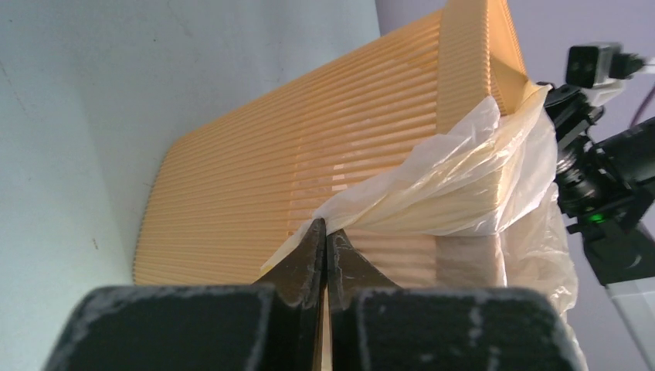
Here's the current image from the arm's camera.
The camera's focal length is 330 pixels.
**Give me the range from the camera to the spot at pixel (176, 111). In metres, please.**
Approx. 0.338 m.

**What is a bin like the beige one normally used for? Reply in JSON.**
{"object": "bin", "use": "holding items or waste"}

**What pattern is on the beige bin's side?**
It has many parallel lines running along it.

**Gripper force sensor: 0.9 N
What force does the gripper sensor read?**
The gripper force sensor reads 0.9 N.

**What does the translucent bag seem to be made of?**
thin plastic film

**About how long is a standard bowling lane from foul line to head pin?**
about 18 metres (60 feet)

